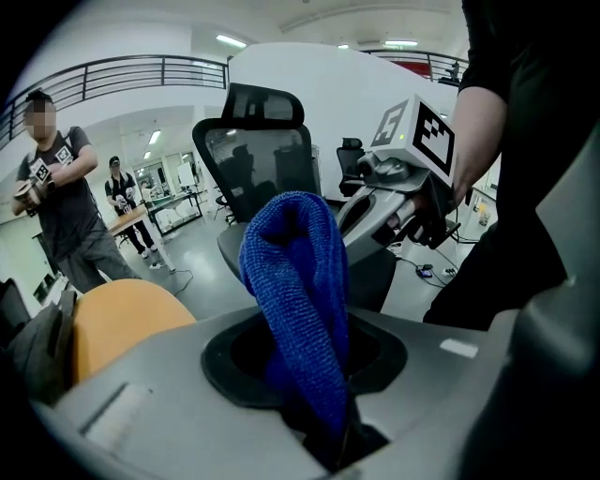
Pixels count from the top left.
From the viewpoint of this photo, the point at (225, 208) is 275 cm away.
Between the point at (257, 242) and the point at (276, 183), the distance is 52 cm.
In the real scene, the point at (225, 208) and the point at (197, 291) are separated by 204 cm, point to point.
The distance between the lens and the point at (257, 242) is 7 cm.
